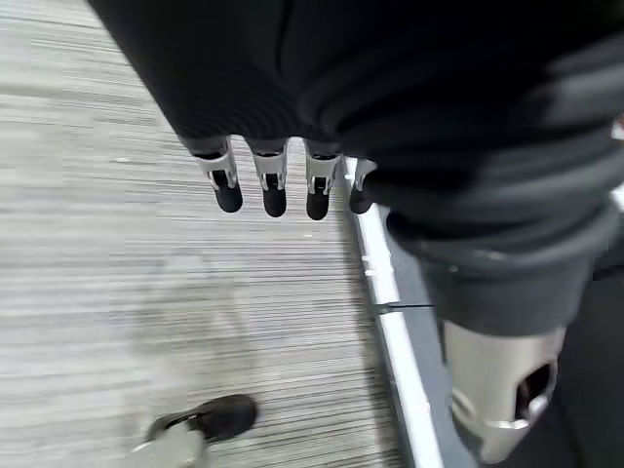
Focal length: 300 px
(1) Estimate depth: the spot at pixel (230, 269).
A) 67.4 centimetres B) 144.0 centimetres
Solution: A
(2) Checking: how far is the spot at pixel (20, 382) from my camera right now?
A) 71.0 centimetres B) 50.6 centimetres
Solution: B
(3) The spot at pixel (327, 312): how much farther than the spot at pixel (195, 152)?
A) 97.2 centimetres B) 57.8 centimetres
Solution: B
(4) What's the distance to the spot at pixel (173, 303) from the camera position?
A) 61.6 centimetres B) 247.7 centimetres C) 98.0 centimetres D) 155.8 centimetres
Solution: A
